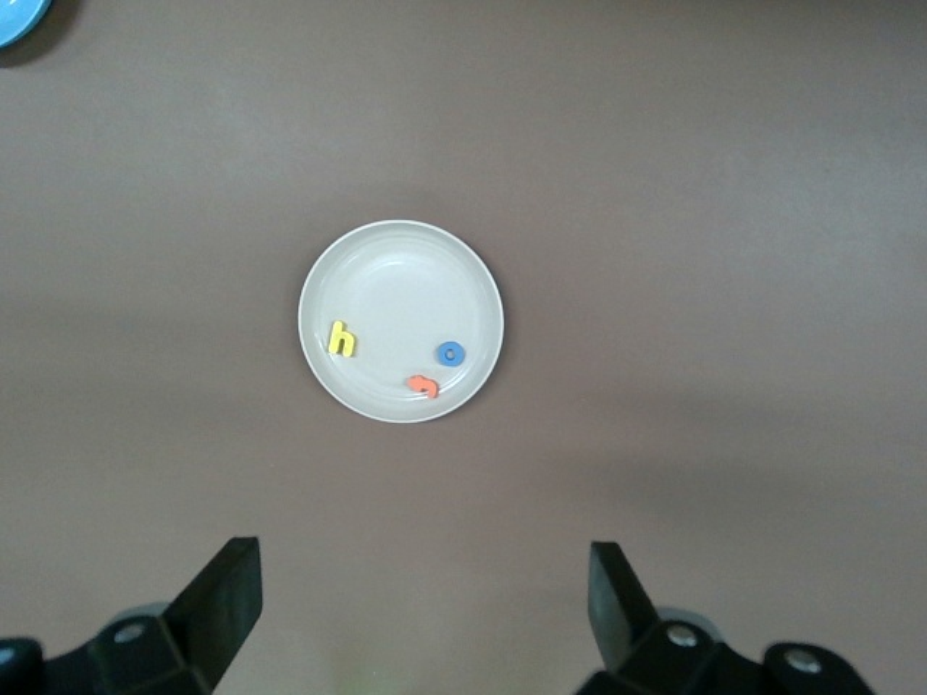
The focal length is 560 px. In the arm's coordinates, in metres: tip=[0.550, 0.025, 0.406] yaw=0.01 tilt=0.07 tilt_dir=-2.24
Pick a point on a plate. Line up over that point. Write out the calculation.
Plate: at (400, 303)
Spot straight below the gripper: (469, 341)
Offset right in the picture ≈ -0.069 m
Offset up in the picture ≈ 0.040 m
Picture right, in the arm's axes = (cos(yaw), sin(yaw)) = (cos(0.01), sin(0.01)) = (1.000, 0.010)
Picture up, in the arm's axes = (-sin(yaw), cos(yaw)) = (-0.010, 1.000)
Move = offset right * picture right + offset up * picture up = -0.069 * (1.000, 0.010) + 0.040 * (-0.010, 1.000) = (-0.069, 0.039) m
New position = tip + move = (0.550, 0.025) + (-0.069, 0.039) = (0.481, 0.064) m
Length of the move = sqrt((-0.069)^2 + 0.039^2) = 0.079 m
Lined up to begin with (within 0.02 m)? 0.079 >= 0.02, so no
